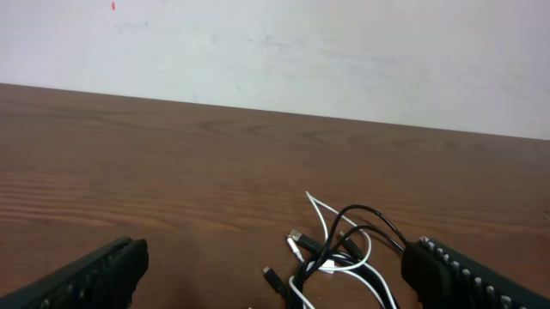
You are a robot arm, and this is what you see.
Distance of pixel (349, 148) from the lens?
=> 51.9 centimeters.
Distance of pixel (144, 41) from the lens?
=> 50.2 centimeters.
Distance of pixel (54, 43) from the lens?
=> 48.7 centimeters.
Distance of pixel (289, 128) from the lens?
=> 54.6 centimeters.
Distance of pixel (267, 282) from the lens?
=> 26.3 centimeters.
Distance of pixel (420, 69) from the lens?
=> 59.0 centimeters.
